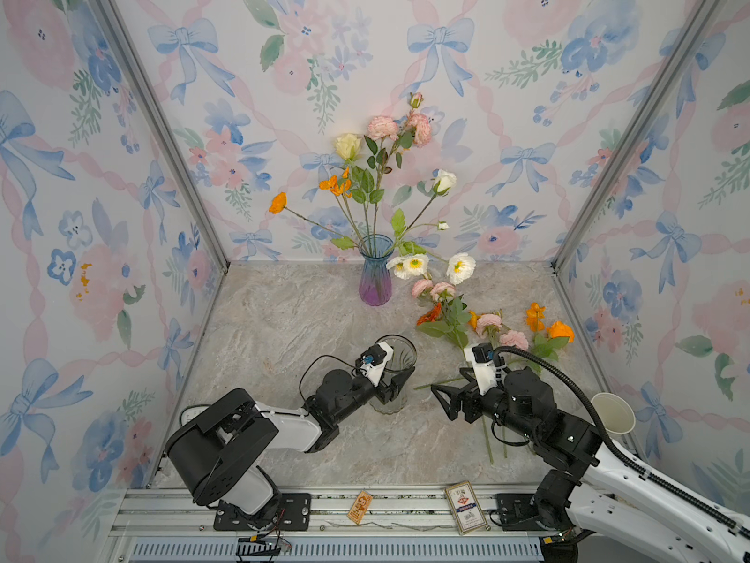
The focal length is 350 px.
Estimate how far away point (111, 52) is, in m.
0.736
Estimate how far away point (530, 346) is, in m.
1.001
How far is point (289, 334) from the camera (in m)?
1.049
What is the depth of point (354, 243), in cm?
95.4
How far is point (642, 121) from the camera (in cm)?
85.8
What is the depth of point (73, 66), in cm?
64.1
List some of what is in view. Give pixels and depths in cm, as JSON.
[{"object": "white rose bud stem", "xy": [444, 180], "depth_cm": 83.6}, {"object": "blue purple glass vase", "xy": [376, 280], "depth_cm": 105.1}, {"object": "pink rose stem", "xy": [385, 136], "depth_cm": 85.4}, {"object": "yellow rose stem", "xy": [348, 147], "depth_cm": 89.2}, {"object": "small white flower spray", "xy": [414, 259], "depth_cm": 68.4}, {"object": "playing card box", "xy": [467, 513], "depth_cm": 74.0}]
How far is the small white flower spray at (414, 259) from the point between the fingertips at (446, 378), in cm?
27.1
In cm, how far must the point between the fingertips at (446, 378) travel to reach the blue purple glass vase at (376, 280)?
40.0
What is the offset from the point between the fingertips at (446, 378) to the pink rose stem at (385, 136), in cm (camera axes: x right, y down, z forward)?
-12.8, -56.7, 9.8
